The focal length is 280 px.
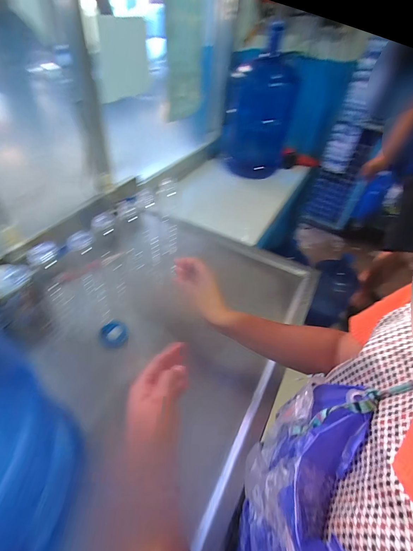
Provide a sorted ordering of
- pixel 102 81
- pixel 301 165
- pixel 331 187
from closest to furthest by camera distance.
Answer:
pixel 102 81 < pixel 301 165 < pixel 331 187

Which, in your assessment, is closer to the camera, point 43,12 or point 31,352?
point 31,352

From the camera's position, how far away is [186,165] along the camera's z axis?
1.20 meters

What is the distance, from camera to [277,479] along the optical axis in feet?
0.72

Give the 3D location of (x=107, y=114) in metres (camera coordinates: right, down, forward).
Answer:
(-0.297, -0.482, 0.840)

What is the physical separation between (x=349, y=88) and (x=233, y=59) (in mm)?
801

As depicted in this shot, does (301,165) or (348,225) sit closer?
(301,165)

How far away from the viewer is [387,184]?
78.68 inches

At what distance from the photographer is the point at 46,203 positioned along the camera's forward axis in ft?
2.41

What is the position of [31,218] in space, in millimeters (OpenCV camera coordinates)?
(-451, -147, 723)

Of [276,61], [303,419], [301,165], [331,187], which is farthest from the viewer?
[331,187]

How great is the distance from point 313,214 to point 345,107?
2.594ft

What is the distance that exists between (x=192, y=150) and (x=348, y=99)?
1.11 metres

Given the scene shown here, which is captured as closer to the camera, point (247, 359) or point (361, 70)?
point (247, 359)

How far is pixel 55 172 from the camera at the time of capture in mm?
733

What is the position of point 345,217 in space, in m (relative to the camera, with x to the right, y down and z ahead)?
(1.164, -0.482, 2.335)

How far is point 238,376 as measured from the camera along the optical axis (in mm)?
580

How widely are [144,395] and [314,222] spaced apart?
7.664 ft

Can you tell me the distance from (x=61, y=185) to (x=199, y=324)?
0.52 metres

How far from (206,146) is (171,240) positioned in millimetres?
664

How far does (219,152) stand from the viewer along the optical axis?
4.009 ft

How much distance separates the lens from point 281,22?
0.95 meters

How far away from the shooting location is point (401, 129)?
1.46 metres
